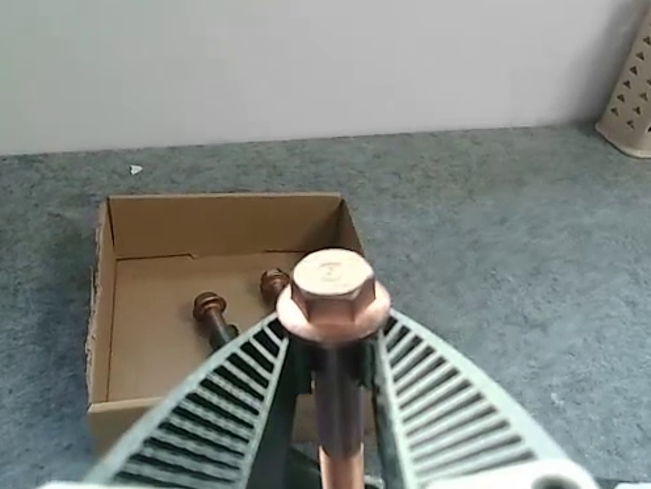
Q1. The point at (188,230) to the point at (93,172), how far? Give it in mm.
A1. Approximately 125 millimetres.

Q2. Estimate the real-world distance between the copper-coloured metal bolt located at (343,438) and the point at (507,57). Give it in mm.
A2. Approximately 519 millimetres.

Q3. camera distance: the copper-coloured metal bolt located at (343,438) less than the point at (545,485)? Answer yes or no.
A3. No.

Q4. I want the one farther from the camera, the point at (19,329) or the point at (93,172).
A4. The point at (93,172).

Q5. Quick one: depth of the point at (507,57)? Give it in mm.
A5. Approximately 568 millimetres.

